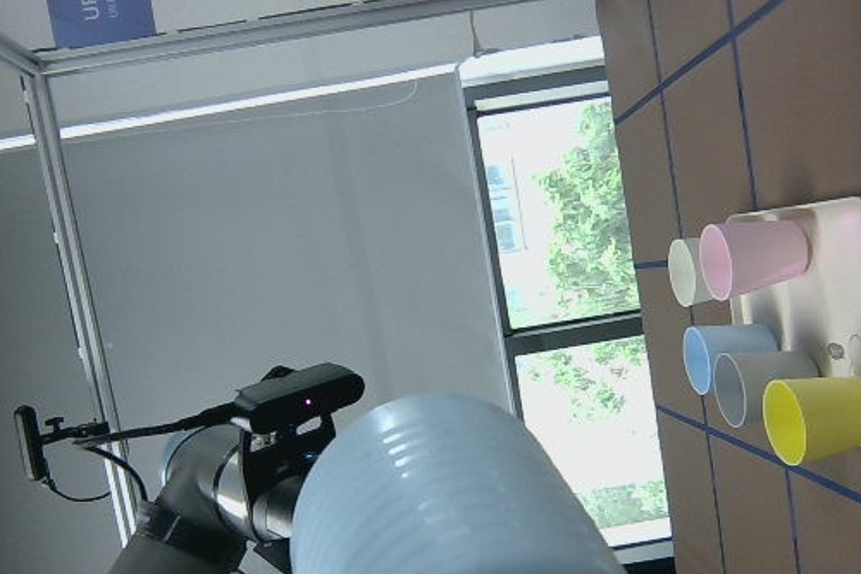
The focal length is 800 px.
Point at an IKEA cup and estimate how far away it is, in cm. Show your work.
Location: (705, 342)
Endpoints: (686, 367), (755, 324)
Size in the image = √((755 - 686)² + (367 - 324)²) = 81 px
Real size ≈ 9.1 cm
Depth = focal length × real size / size in the image = 800 × 9.1 / 81 = 89.9 cm
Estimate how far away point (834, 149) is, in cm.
70.4
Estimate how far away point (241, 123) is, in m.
2.251
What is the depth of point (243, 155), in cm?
226.4
